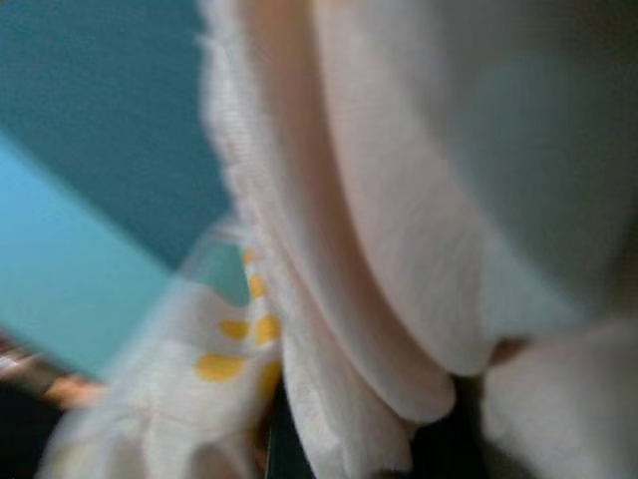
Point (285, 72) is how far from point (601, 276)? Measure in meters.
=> Around 0.053 m.
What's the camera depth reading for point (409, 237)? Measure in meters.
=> Around 0.059 m.
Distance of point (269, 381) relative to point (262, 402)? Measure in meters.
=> Around 0.004 m.
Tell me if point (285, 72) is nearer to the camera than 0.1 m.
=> Yes.
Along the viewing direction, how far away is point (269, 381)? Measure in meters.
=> Around 0.073 m.
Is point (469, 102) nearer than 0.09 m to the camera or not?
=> Yes.
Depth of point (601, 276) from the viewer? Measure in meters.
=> Around 0.054 m.
